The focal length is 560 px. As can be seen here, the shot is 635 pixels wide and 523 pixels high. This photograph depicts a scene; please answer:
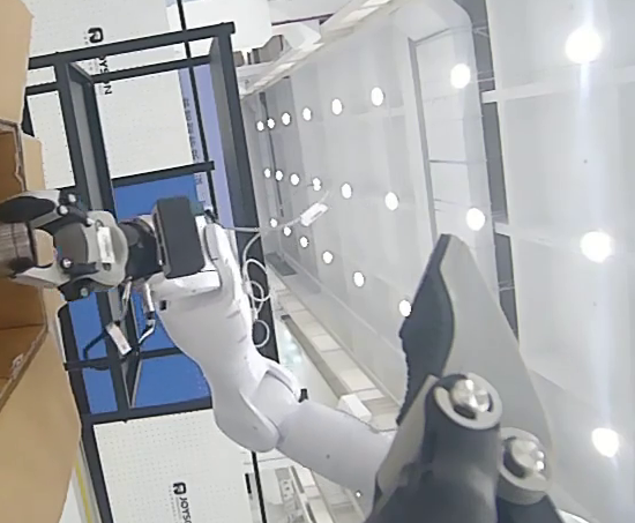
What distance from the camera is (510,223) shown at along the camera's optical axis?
5.55 meters

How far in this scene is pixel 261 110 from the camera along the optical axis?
7067mm

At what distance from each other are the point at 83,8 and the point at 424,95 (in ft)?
12.65

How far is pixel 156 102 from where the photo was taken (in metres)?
3.04

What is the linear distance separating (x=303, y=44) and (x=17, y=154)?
6.19 meters

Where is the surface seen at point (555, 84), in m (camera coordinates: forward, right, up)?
(4.978, 1.919, 1.450)

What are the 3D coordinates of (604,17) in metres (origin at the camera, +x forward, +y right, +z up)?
(4.645, 2.164, 1.859)

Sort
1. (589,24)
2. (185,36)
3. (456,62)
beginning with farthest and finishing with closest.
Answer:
(456,62), (589,24), (185,36)

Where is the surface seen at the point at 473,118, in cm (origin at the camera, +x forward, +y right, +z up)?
(557.7, 143.7, 134.3)

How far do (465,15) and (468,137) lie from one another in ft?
3.72

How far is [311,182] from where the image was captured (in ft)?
23.33

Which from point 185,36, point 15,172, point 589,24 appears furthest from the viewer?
point 589,24

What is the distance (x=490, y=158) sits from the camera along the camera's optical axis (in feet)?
18.28

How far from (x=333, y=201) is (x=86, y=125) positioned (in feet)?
19.60

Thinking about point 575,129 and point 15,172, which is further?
point 575,129

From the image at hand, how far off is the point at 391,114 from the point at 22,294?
19.645ft

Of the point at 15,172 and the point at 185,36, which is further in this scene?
the point at 185,36

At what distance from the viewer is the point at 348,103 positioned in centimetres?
664.3

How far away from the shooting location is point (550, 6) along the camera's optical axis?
487.7 centimetres

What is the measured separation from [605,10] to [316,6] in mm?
2515

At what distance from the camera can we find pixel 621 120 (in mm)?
4704

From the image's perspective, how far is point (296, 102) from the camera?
6961mm
